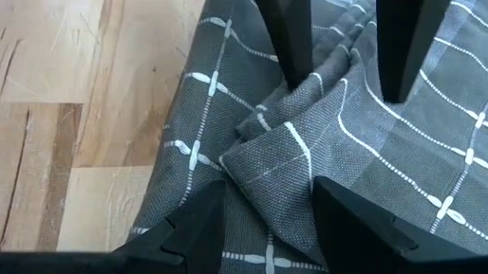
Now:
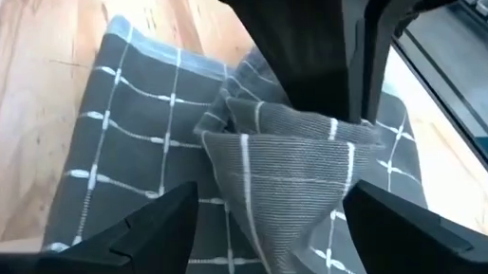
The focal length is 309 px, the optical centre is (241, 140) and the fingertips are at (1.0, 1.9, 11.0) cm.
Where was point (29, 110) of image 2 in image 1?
[145, 40]
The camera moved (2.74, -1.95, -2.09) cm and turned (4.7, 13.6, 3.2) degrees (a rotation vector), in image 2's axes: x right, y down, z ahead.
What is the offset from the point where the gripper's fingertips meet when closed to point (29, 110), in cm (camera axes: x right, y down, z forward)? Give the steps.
In image 1: (145, 40)
Lens distortion: small
With the camera's turn undone = (145, 40) rotated by (-4.7, -13.6, -3.2) degrees = (54, 66)
Disparity in y = 66 - 110 = -44 px
Pixels from centre = 66 - 140 = -74 px
Depth = (focal length * move down - pixels from centre * move ahead) / disparity = (309 * (-1.95) - (-74) * (-2.09)) / (-44) = (-602.55 - 154.66) / (-44) = -757.21 / (-44) = 17.2 cm
Right of the camera ≈ -12.0 cm
Down from the camera ≈ -1.7 cm
From the fingertips = (right, down, depth) - fingertips = (-12.0, -1.7, 17.2) - (1.0, 1.9, 11.0) = (-13.0, -3.6, 6.2) cm
Between the fingers? no
